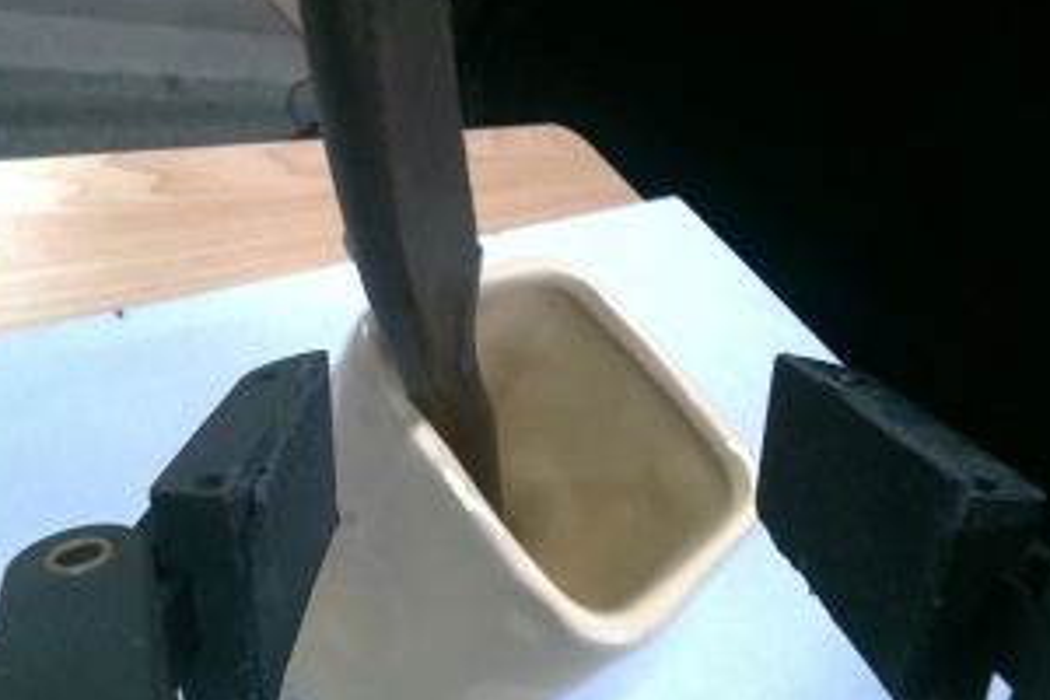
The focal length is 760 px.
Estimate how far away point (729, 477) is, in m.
0.175
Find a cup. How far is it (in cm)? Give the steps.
Pixel: (474, 607)
Endpoints: (351, 335), (589, 672)
Size in pixels = sqrt((589 - 351)^2 + (672 - 335)^2) = 413 px
Actual size: about 7.5 cm
Distance = focal length * actual size / size in pixels = 760 * 7.5 / 413 = 13.8 cm
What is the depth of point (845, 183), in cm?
103.6
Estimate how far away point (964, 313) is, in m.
0.974
